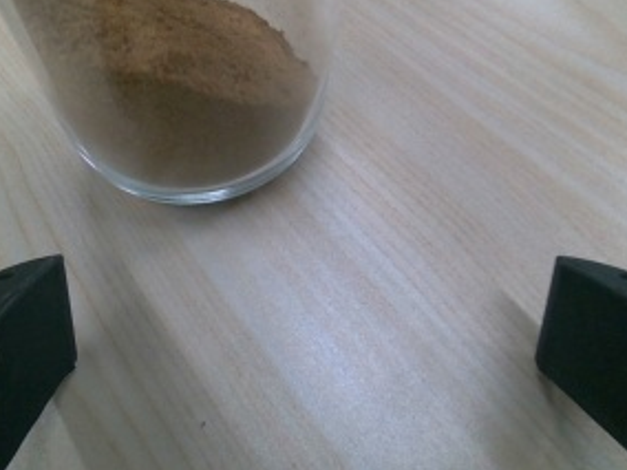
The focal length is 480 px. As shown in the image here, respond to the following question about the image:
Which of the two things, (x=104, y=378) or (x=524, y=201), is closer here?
(x=104, y=378)

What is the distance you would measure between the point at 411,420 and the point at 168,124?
9.9 cm

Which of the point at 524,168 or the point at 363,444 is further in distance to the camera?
the point at 524,168

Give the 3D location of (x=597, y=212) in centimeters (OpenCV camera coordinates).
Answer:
(9.3, -0.7, 16.9)

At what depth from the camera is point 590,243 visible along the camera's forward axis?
162 mm

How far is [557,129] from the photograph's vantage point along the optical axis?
0.186 metres

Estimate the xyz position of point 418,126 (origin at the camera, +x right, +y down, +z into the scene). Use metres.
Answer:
(0.037, -0.039, 0.179)

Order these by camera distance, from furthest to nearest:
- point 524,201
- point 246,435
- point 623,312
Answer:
point 524,201 > point 246,435 > point 623,312

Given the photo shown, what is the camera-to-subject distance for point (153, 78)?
0.356ft

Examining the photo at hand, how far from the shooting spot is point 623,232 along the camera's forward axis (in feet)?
0.543

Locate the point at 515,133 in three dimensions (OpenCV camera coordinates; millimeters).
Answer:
(72, -37, 183)

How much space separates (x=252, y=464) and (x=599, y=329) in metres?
0.081

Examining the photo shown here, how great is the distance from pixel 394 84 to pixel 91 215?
0.395ft

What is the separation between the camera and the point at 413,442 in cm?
12.4

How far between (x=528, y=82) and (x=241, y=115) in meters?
0.127

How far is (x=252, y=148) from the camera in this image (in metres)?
0.139

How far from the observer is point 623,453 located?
0.426ft

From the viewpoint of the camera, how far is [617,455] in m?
0.129

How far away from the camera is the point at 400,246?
0.153 metres

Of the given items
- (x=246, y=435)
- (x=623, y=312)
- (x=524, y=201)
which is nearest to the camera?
(x=623, y=312)

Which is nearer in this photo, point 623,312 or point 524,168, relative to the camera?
point 623,312

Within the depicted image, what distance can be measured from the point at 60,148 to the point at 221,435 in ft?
0.356

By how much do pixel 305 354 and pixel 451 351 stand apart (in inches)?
1.60
